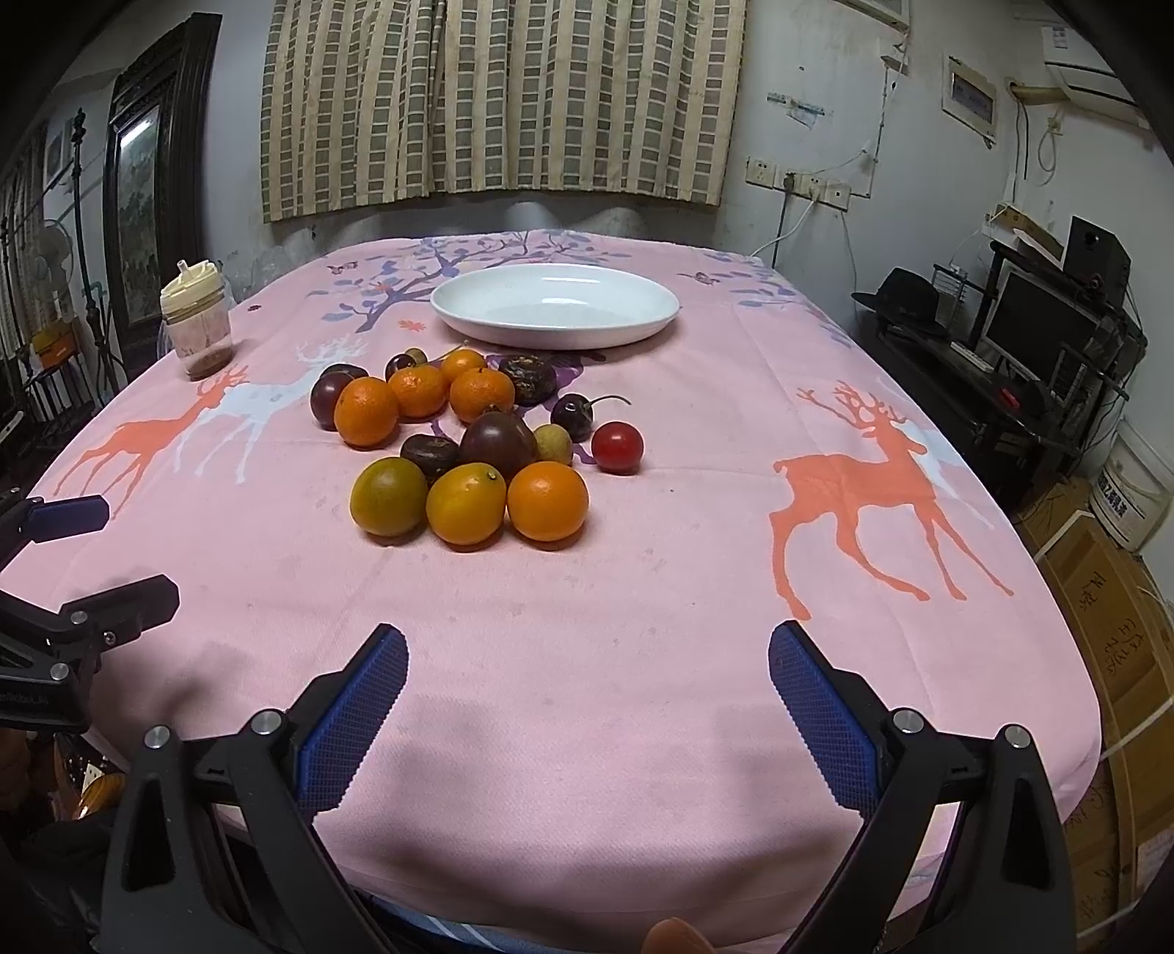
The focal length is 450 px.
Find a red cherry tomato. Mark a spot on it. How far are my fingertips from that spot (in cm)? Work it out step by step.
Where the fingertips would meet: at (593, 625), depth: about 12.9 cm
Red cherry tomato: at (617, 447), depth: about 24.8 cm
Ahead = object depth - fingertip depth = 24.8 - 12.9 = 11.9 cm
Right of the fingertips: about 1.4 cm
Down from the fingertips: about -6.6 cm
Total distance = sqrt(ahead^2 + right^2 + down^2) = sqrt(11.9^2 + 1.4^2 + (-6.6)^2) = 13.7 cm
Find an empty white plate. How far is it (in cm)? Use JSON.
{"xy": [555, 304], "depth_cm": 48.1}
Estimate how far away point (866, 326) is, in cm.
118.3
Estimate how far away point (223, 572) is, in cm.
17.7
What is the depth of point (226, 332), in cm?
36.1
